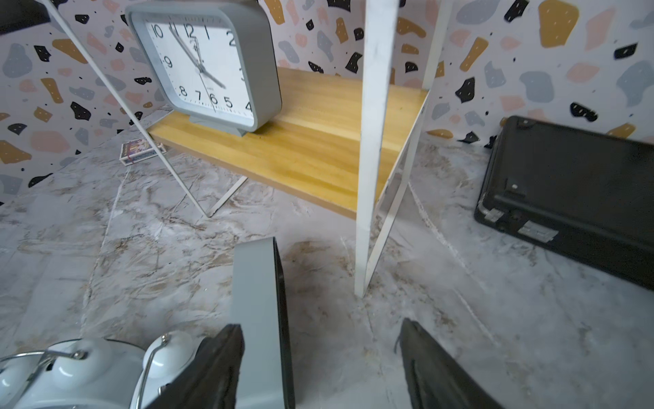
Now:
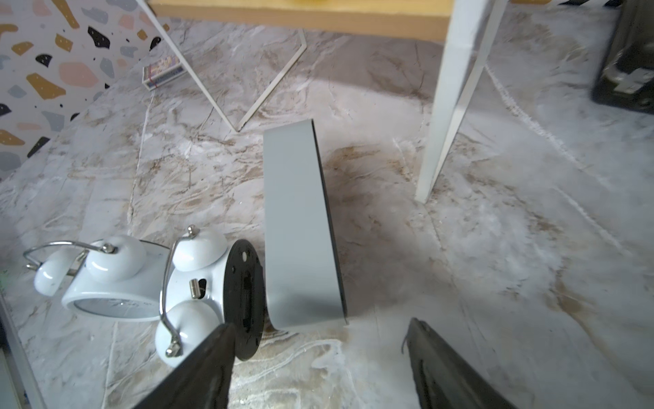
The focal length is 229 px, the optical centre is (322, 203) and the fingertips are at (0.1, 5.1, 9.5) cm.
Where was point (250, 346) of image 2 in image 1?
out of view
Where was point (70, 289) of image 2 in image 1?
[26, 395]
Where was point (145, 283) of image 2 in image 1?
[107, 386]
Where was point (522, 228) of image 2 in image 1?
[431, 322]
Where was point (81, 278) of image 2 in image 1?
[40, 384]
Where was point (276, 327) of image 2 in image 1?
out of view
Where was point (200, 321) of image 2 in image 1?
out of view
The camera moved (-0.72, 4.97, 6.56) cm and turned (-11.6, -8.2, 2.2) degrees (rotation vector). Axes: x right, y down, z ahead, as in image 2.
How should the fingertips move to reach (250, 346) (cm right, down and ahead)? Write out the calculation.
In image 1: out of view, so can't triangulate
Depth ≈ 17.7 cm
Right of the camera ≈ -5.6 cm
Down from the camera ≈ 10.3 cm
Offset = (right, down, depth) − fingertips = (-5.6, 10.3, 17.7) − (0.1, 5.1, 9.5) = (-5.7, 5.2, 8.2) cm
Between the fingers? no
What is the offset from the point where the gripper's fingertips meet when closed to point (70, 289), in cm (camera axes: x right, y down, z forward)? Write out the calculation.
In image 1: (26, 395)
Lens distortion: small
With the camera's turn undone = (26, 395) rotated by (11.6, 8.2, -2.2) degrees = (132, 315)
Shift in x = 132 − 70 = 62 px
Pixels from centre = 132 − 322 = -190 px
Depth = (focal length × move right − pixels from centre × move ahead) ÷ shift = (229 × (-0.72) − (-190) × 6.56) ÷ 62 = (-164.88 − (-1246.4)) ÷ 62 = 1081.52 ÷ 62 = 17.4 cm
Right of the camera ≈ -19.2 cm
Down from the camera ≈ 6.1 cm
Offset = (right, down, depth) − fingertips = (-19.2, 6.1, 17.4) − (0.1, 5.1, 9.5) = (-19.3, 1.0, 7.9) cm
Between the fingers? no
